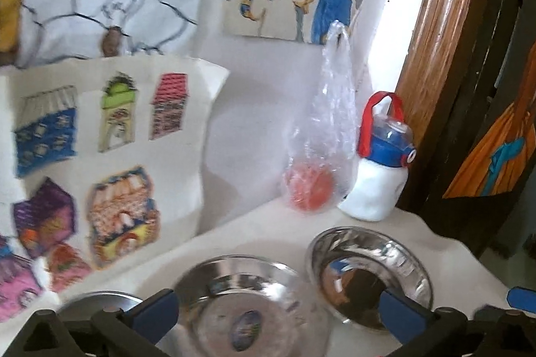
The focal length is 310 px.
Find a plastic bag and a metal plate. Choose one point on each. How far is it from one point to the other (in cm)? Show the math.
Plastic bag: at (318, 177), depth ≈ 41.9 cm
Metal plate: at (353, 263), depth ≈ 38.3 cm
Difference across the image ≈ 12.0 cm
Depth difference = 41.9 - 38.3 = 3.6 cm
Straight-line distance = sqrt(difference across the image^2 + depth difference^2) = sqrt(12.0^2 + 3.6^2) = 12.5 cm
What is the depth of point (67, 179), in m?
0.213
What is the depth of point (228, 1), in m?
0.235
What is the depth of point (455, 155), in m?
0.702
